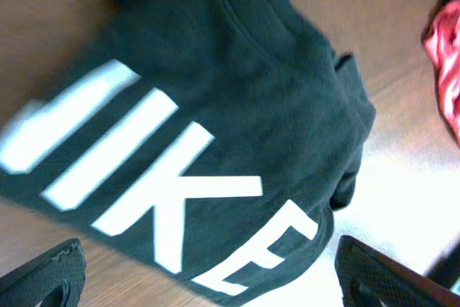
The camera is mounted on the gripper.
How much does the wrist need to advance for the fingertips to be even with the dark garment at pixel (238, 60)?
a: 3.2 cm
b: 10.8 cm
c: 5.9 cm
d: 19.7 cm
b
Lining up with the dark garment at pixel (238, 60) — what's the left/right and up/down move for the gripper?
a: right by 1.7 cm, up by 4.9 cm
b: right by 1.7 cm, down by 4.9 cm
a
